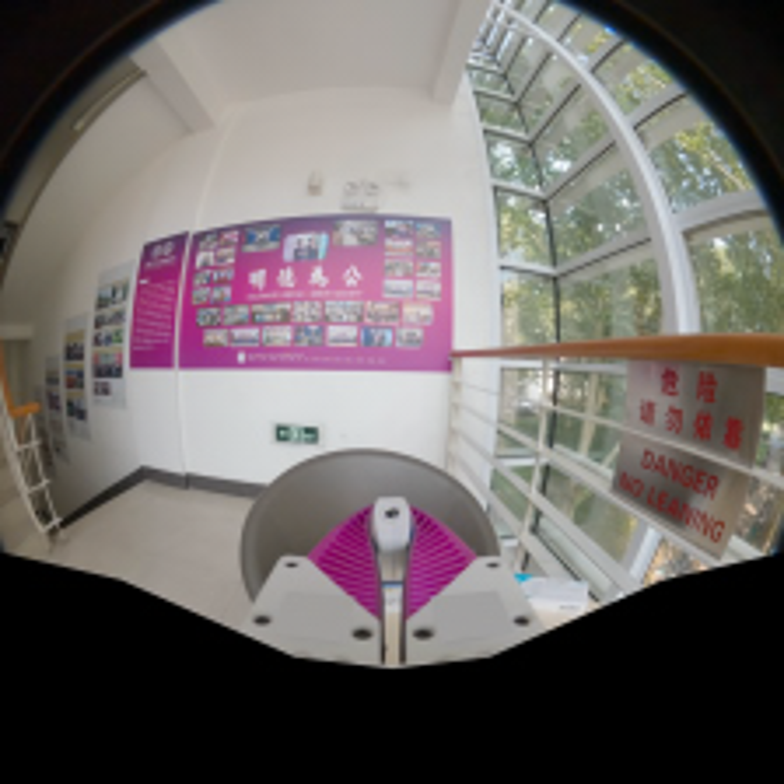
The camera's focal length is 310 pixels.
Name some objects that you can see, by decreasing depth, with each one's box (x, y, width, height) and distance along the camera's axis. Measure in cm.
green exit sign: [273, 424, 45, 20], 223.3 cm
purple photo poster: [178, 214, 274, 157], 214.4 cm
purple photo poster: [130, 234, 59, 134], 199.2 cm
white paper: [522, 578, 66, 34], 35.6 cm

